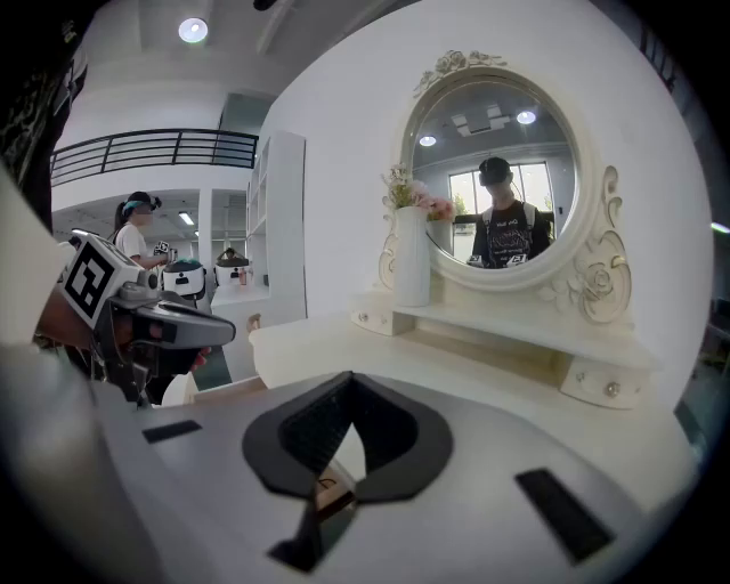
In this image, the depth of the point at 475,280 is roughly 35.7 centimetres.
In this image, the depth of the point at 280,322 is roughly 108.8 centimetres.
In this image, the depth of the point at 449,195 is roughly 39.9 centimetres.
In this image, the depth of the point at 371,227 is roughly 61.1 centimetres.
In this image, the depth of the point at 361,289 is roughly 70.2 centimetres.
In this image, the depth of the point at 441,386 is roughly 25.0 centimetres.
